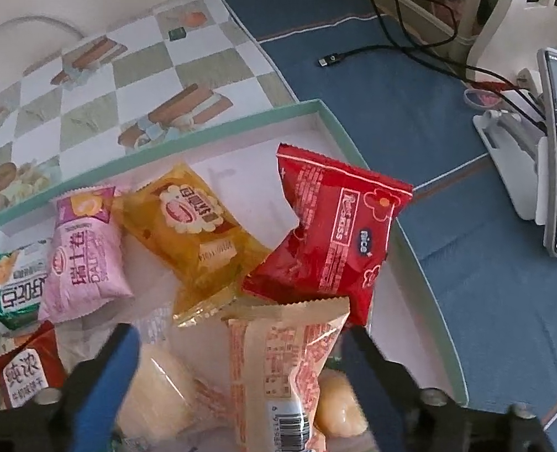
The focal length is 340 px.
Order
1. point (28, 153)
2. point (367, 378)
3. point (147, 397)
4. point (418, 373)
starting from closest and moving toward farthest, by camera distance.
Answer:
point (367, 378) → point (147, 397) → point (418, 373) → point (28, 153)

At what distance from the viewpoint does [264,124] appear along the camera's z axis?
9.64 inches

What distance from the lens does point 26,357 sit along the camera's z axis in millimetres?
141

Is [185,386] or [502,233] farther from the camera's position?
[502,233]

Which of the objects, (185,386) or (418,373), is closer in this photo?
(185,386)

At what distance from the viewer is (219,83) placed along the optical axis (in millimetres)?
292

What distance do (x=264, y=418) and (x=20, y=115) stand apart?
0.402m

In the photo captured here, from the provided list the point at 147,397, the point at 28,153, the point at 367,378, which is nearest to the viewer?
the point at 367,378

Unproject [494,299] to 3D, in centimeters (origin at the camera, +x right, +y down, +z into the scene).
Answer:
(15.7, 5.0, 20.4)

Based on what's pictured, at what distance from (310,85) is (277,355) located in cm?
24.0

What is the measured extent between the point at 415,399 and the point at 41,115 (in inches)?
15.88

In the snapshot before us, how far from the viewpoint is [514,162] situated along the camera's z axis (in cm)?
25.1

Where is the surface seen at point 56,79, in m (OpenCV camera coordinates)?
(-0.263, -0.183, 0.319)

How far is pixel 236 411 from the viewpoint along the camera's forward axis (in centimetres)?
13.9

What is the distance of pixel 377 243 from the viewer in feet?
0.501

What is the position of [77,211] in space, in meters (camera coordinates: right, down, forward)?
(-0.129, -0.011, 0.191)

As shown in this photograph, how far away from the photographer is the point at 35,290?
17.8 cm

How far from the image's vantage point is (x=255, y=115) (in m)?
0.236

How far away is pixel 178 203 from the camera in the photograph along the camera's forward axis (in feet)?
0.606

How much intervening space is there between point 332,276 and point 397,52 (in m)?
0.287

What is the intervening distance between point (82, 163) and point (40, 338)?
16.4 cm

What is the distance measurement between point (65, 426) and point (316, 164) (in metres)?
0.154

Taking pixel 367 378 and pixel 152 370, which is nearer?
pixel 367 378
